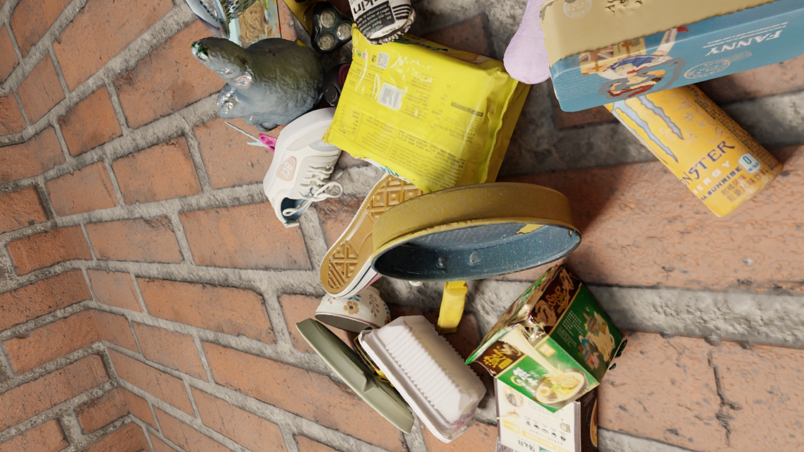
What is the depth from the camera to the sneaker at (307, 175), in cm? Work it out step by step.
Edge pixels: (298, 117), (298, 224)
True size across the line of sight ≈ 15.3 cm
Apparent size = 224 - 117 = 107 px
Focal length ≈ 580 px
Distance from the camera = focal length × true size / apparent size = 580 × 15.3 / 107 = 82.9 cm
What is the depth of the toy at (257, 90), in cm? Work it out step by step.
Edge pixels: (194, 57), (318, 57)
True size across the line of sight ≈ 15.9 cm
Apparent size = 318 - 194 = 124 px
Distance from the camera = focal length × true size / apparent size = 580 × 15.9 / 124 = 74.4 cm
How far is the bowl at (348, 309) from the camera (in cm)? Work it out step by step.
Edge pixels: (315, 318), (387, 305)
True size across the line of sight ≈ 10.7 cm
Apparent size = √((387 - 315)² + (318 - 305)²) = 73 px
Distance from the camera = focal length × true size / apparent size = 580 × 10.7 / 73 = 85.0 cm
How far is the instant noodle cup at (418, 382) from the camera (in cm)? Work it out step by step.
Edge pixels: (388, 323), (472, 424)
True size across the line of sight ≈ 17.1 cm
Apparent size = √((472 - 388)² + (424 - 323)²) = 131 px
Distance from the camera = focal length × true size / apparent size = 580 × 17.1 / 131 = 75.7 cm
